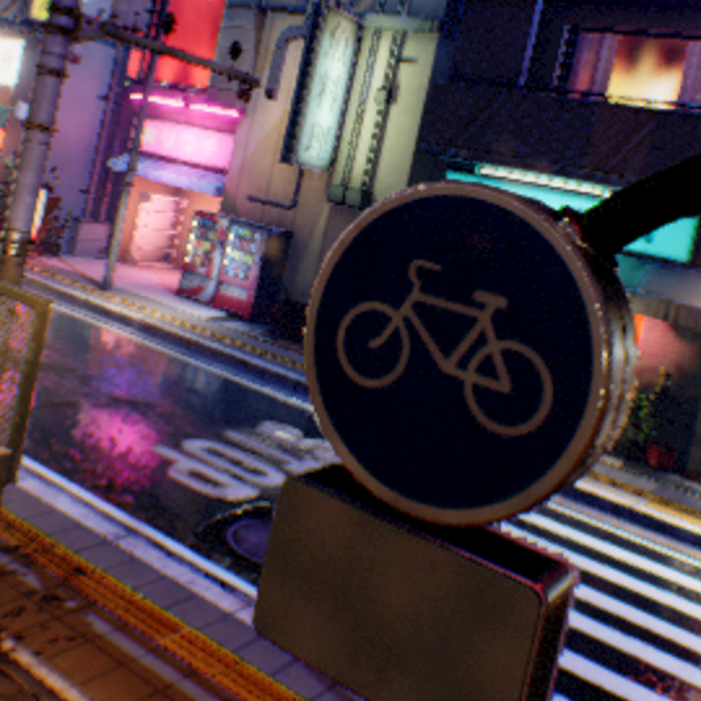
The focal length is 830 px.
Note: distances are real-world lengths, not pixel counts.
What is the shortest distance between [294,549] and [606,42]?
45.8ft

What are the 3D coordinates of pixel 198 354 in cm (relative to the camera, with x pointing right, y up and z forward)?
(-274, 3, 1536)

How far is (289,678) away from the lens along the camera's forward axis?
608 cm

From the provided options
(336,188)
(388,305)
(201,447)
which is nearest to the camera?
(388,305)

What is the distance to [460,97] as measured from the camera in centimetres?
1323

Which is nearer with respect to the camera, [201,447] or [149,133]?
[201,447]

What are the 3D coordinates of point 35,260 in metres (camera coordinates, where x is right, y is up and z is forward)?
(-7.60, 2.28, 20.21)

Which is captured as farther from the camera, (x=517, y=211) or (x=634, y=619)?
(x=634, y=619)

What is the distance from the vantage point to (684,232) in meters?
12.4

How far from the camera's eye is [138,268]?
2252cm

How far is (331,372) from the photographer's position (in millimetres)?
1486

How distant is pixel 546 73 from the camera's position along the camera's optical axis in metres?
13.7

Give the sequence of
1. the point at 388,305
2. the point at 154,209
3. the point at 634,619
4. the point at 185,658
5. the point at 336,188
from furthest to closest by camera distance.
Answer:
the point at 154,209 > the point at 336,188 > the point at 634,619 > the point at 185,658 > the point at 388,305

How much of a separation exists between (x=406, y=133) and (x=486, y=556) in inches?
651

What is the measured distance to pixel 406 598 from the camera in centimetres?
143

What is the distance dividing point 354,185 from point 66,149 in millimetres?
8412

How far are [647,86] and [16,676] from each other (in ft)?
40.3

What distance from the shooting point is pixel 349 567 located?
4.87 ft

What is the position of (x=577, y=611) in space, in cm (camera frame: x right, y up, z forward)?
(222, -245, 851)

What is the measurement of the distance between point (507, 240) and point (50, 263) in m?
20.6

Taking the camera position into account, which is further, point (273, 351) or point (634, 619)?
point (273, 351)

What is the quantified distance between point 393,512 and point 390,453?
4.3 inches

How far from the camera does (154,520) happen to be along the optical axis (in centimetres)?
848
